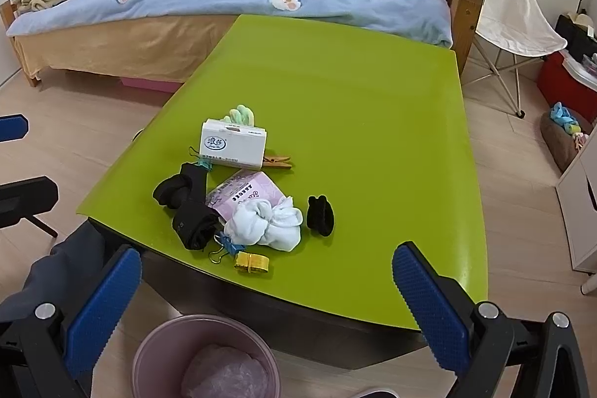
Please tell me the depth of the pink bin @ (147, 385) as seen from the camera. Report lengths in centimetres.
Approximately 33.5 centimetres.

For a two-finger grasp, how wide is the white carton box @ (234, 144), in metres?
About 0.041 metres.

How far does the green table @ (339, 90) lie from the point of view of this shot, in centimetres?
It's 43.8 centimetres away.

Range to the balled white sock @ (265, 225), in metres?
0.248 metres from the camera.

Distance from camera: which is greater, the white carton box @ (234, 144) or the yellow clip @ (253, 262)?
The white carton box, I'd say.

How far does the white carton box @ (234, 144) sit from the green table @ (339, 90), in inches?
Close to 8.6 inches.

